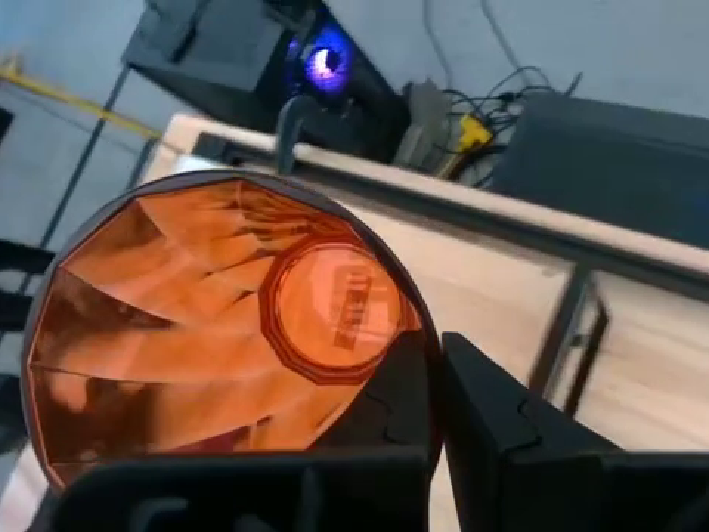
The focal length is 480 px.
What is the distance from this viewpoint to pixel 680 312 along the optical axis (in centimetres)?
36.7

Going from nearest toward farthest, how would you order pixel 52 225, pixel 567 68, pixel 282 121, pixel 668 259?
pixel 668 259
pixel 282 121
pixel 567 68
pixel 52 225

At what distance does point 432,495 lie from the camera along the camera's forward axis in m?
0.296

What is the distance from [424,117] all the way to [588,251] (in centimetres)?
107.2

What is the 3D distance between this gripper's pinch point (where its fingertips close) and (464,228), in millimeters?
378

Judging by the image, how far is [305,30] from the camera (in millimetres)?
930

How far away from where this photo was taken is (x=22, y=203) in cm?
228.0

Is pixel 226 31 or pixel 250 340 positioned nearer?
pixel 250 340

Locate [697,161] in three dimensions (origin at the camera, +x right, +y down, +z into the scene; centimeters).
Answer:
(53.8, -16.3, 69.9)

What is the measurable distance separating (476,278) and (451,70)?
1496 millimetres

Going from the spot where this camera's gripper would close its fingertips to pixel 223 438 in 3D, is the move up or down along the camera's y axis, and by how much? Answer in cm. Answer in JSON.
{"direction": "down", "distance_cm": 2.5}

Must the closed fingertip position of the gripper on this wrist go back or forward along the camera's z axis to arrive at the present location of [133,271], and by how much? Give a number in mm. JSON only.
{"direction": "forward", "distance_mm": 22}

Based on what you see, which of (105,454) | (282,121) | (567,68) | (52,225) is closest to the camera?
(105,454)

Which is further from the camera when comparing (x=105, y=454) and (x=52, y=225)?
(x=52, y=225)

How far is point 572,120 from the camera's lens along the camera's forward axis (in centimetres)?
82.2

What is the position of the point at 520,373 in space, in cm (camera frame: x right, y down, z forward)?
(10.2, 6.6, 28.4)

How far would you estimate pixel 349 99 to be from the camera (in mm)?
1134

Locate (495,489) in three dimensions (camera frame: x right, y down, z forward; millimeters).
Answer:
(18, 29, 60)

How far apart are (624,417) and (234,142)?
0.534 meters

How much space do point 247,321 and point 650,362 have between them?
1.200 feet

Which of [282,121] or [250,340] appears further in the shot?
[282,121]

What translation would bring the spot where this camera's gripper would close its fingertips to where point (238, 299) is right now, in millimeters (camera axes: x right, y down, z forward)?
(-51, -10, 26)

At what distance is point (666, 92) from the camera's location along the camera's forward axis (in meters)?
1.232

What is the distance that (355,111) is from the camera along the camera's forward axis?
3.868 feet

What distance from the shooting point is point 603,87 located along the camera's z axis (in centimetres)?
132.7

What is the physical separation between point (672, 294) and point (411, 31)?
5.405 feet

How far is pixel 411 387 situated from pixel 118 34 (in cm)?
271.4
